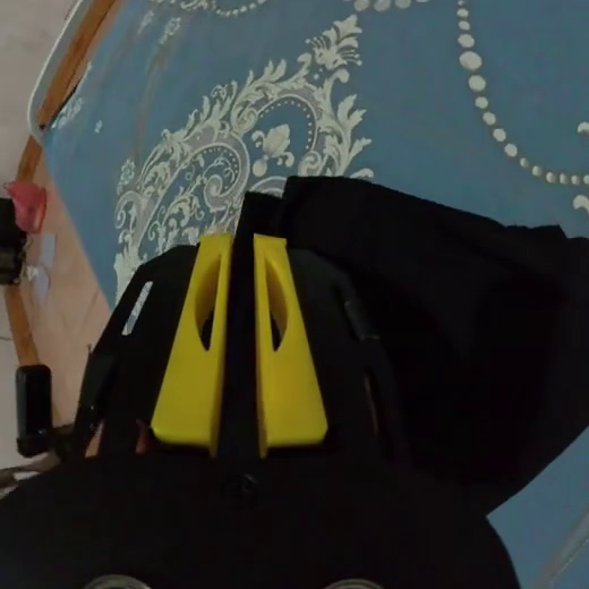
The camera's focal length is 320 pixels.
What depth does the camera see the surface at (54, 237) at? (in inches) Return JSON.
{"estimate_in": 69.6}
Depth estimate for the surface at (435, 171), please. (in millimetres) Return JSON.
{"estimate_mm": 237}
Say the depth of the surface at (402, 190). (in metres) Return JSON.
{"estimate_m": 0.250}
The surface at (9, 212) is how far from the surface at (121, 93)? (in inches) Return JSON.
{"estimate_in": 100.0}
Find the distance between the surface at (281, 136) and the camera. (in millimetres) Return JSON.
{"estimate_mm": 300}
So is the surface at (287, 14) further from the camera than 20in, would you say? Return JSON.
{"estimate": false}
